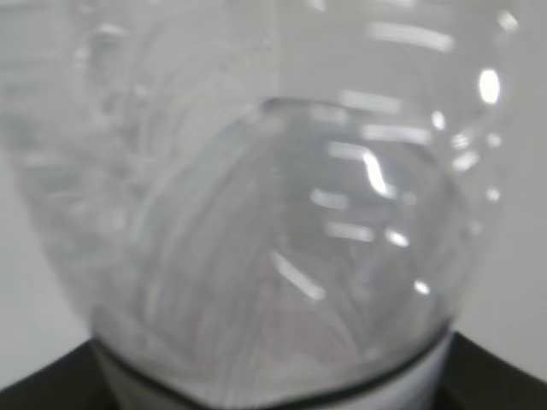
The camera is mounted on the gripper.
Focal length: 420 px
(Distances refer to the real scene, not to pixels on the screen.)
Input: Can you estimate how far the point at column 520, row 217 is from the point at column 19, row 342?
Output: about 27.2 cm
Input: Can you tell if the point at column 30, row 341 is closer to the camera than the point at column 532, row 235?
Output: yes
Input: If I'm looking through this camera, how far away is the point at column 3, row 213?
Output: about 21.6 cm
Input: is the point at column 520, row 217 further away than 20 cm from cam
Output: yes
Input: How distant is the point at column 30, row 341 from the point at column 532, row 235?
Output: about 27.0 cm
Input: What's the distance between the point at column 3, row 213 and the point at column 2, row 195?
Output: about 1.0 cm
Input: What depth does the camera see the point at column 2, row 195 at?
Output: about 21.6 cm
